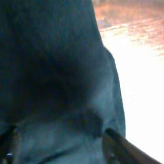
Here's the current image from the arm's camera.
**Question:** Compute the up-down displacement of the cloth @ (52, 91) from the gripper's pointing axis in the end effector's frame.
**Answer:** Nudge it 1.1 inches up.

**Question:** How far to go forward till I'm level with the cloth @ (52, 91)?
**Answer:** The cloth @ (52, 91): 0.3 inches.

